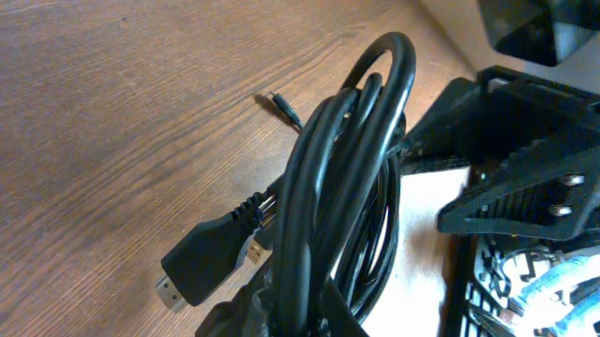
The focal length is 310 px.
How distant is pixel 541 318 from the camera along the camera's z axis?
2.116m

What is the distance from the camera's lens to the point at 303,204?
0.084 meters

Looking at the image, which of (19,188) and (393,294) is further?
(393,294)

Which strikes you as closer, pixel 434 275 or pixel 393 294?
pixel 393 294

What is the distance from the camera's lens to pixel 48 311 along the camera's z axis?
0.557 ft

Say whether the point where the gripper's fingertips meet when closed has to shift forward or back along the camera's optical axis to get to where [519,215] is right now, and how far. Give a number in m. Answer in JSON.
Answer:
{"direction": "forward", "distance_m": 0.073}

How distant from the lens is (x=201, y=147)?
264 millimetres

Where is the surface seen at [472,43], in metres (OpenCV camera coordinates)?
(0.451, -0.329, 0.789)

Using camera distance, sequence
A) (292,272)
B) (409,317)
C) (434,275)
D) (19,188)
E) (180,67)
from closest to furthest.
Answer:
(292,272) → (19,188) → (180,67) → (409,317) → (434,275)

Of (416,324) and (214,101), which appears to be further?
(416,324)

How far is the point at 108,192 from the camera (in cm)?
21.0

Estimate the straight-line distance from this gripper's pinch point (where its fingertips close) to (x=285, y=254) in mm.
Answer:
20

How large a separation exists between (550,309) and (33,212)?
3.040m

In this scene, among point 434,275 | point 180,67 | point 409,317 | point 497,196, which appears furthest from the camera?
point 434,275

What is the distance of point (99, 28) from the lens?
0.255 metres

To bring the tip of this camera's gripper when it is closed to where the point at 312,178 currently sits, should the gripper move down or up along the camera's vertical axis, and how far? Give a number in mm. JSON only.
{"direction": "up", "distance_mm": 31}

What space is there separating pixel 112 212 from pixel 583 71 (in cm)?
29.3

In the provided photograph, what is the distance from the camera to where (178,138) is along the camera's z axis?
256 mm

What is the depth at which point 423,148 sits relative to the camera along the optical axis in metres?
0.201

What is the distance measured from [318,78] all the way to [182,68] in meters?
0.178

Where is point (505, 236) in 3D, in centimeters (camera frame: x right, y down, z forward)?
(27.9, 9.2, 41.0)

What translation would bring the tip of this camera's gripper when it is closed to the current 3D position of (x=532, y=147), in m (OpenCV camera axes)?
(0.116, -0.045, 0.055)

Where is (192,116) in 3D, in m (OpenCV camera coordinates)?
(-0.096, -0.047, 0.271)

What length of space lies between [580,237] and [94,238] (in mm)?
468

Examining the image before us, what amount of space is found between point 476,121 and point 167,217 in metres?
0.226

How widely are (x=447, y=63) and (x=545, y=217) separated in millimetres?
644

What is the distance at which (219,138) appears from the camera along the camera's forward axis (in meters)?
0.278
